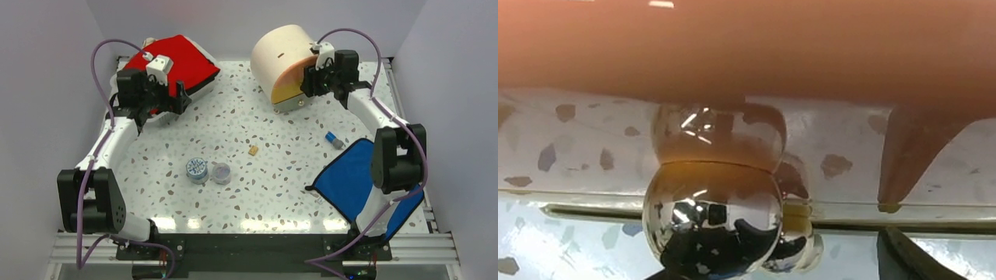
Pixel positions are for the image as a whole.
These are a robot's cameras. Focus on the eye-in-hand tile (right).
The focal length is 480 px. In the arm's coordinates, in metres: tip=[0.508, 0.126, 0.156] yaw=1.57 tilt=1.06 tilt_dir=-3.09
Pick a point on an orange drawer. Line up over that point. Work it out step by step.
Orange drawer: at (802, 41)
Where the gripper would land: (807, 238)
Error right in the picture ≈ 0.010 m
Error up in the picture ≈ 0.015 m
Picture right, in the arm's axes = (cos(yaw), sin(yaw)) = (cos(1.57), sin(1.57)) = (0.001, 1.000)
Picture up, in the arm's axes = (-sin(yaw), cos(yaw)) = (-1.000, 0.001)
Move = error right × picture right + error up × picture up = 0.010 × (0.001, 1.000) + 0.015 × (-1.000, 0.001) = (-0.015, 0.010) m
New position = tip + move = (0.508, 0.126) + (-0.015, 0.010) = (0.493, 0.136) m
Length of the move = √((-0.015)² + 0.010²) = 0.018 m
Already lined up (within 0.02 m)? 0.018 < 0.02, so yes
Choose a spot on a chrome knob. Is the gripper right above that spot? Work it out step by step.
Chrome knob: at (714, 223)
Where the gripper would land: (807, 238)
Error right in the picture ≈ -0.006 m
Error up in the picture ≈ -0.002 m
Picture right, in the arm's axes = (cos(yaw), sin(yaw)) = (cos(1.57), sin(1.57)) = (0.001, 1.000)
Picture up, in the arm's axes = (-sin(yaw), cos(yaw)) = (-1.000, 0.001)
Move = error right × picture right + error up × picture up = -0.006 × (0.001, 1.000) + (-0.002) × (-1.000, 0.001) = (0.002, -0.006) m
New position = tip + move = (0.508, 0.126) + (0.002, -0.006) = (0.510, 0.120) m
Length of the move = √(0.002² + (-0.006)²) = 0.006 m
Lined up (within 0.02 m)? 0.006 < 0.02, so yes
